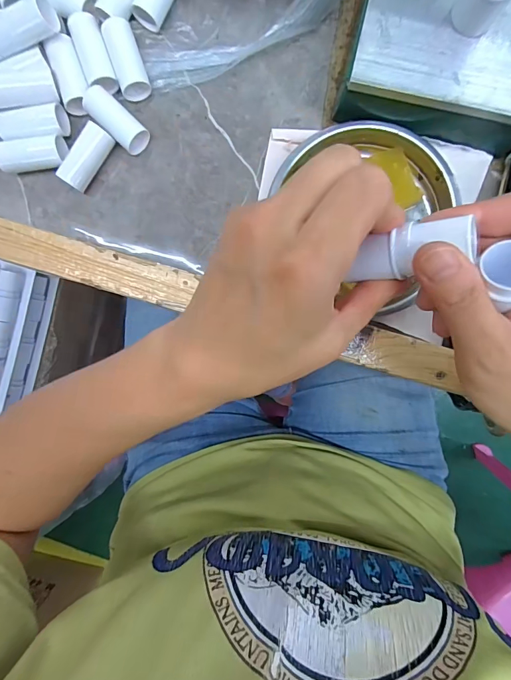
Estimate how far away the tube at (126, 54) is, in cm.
26.5
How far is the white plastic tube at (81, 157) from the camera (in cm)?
26.7
